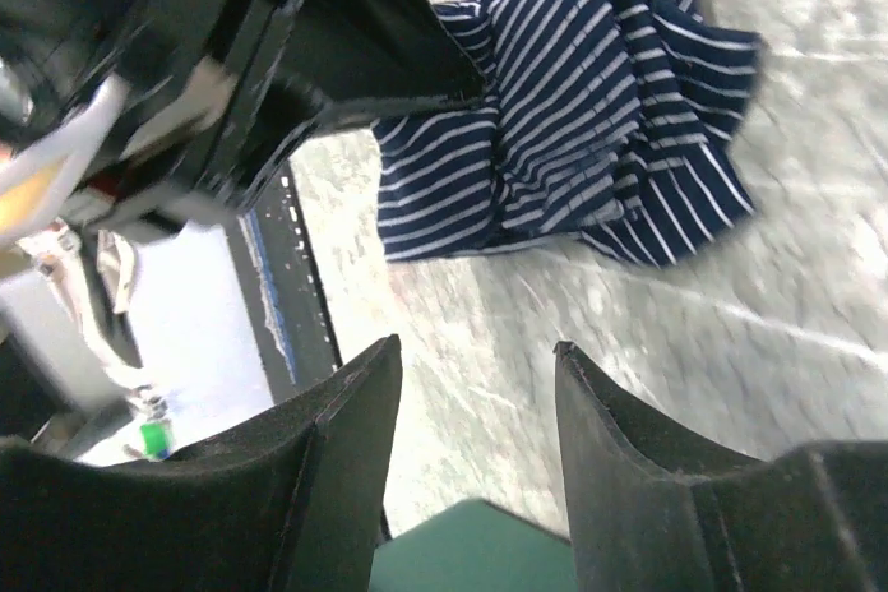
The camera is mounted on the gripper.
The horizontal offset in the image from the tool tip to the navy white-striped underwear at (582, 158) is 3 cm right.
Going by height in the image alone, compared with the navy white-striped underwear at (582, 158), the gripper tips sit lower.
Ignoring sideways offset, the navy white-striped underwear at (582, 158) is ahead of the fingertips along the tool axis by 6 cm.
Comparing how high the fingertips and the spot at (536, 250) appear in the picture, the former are lower.
